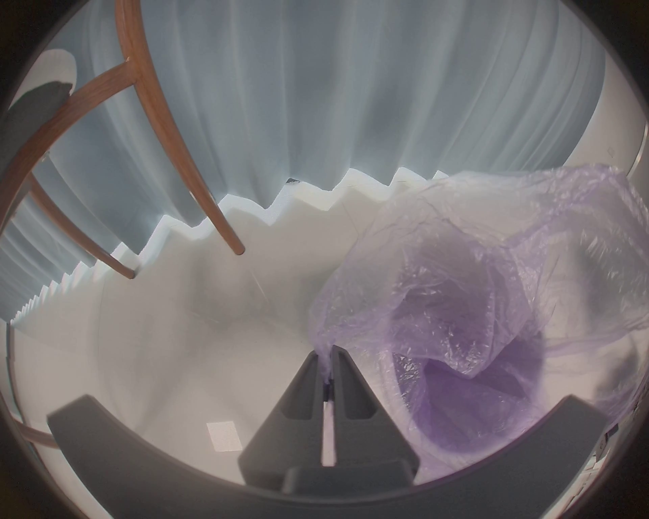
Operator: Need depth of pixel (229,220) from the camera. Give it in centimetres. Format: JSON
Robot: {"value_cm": 45.0}
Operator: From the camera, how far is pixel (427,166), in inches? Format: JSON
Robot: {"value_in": 20.9}
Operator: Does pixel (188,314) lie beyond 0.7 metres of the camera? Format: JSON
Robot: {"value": false}
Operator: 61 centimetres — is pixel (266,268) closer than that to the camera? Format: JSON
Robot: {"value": true}
